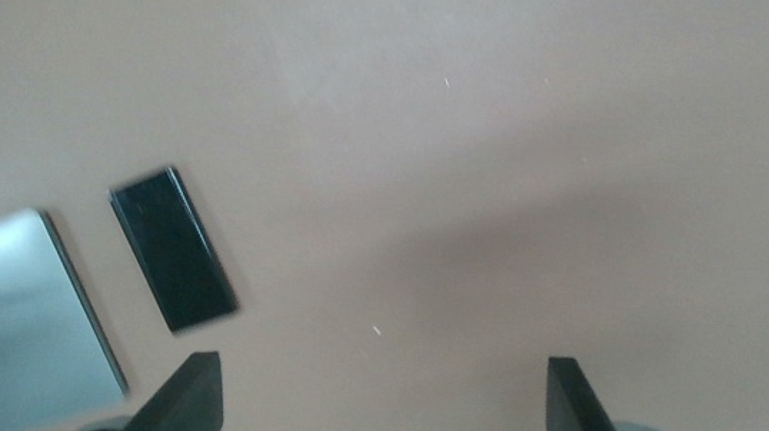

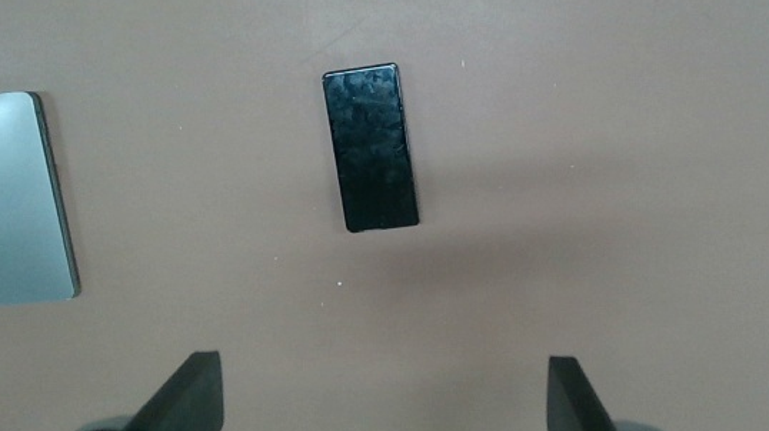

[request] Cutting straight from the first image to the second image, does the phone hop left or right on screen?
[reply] right
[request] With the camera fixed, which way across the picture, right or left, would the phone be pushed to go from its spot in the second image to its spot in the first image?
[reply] left
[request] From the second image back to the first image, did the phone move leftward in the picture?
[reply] yes
